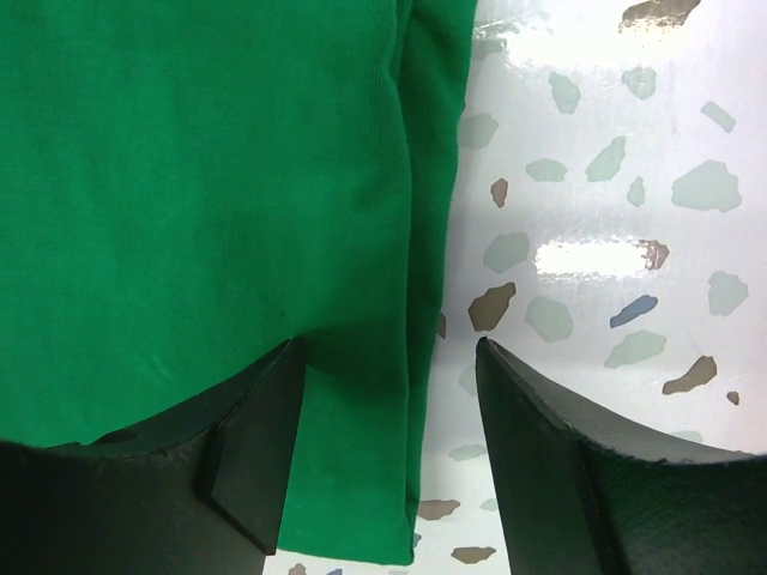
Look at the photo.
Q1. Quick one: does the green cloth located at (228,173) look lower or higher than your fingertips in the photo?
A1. higher

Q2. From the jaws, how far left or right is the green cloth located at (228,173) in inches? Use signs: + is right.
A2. -1.8

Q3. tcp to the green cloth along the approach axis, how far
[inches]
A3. 1.2

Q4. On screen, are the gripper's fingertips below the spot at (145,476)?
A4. no

